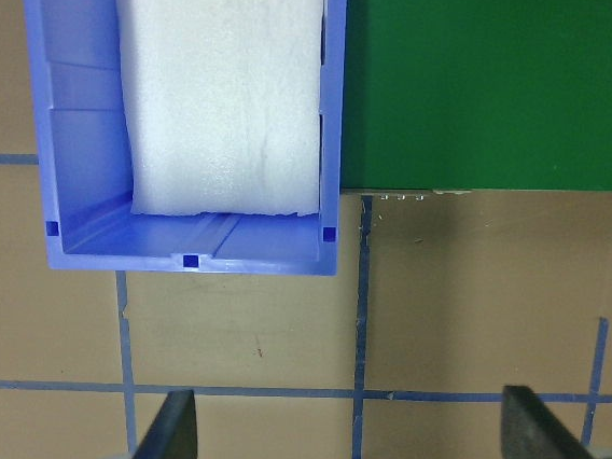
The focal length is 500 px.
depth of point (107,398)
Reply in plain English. From the lens, point (107,398) is about 529 millimetres away.
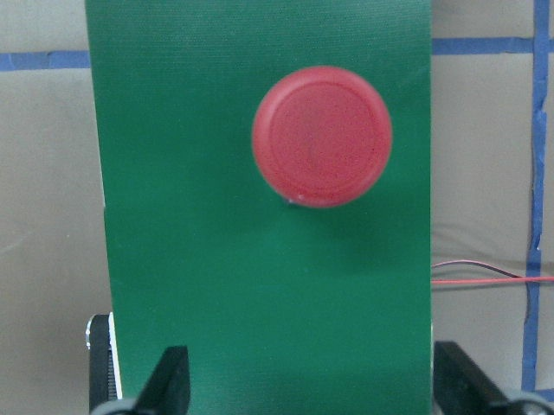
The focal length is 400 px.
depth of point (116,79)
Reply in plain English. From the lens, point (116,79) is about 175 millimetres away.
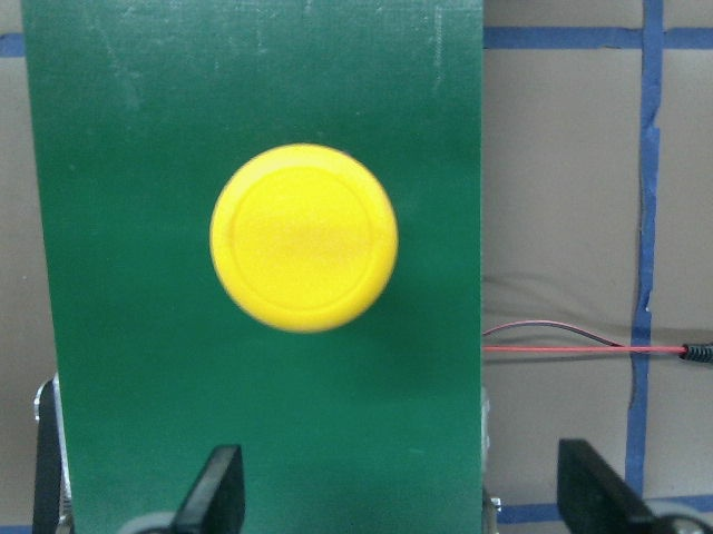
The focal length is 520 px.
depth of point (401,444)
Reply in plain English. From the lens, point (401,444) is about 188 millimetres away.
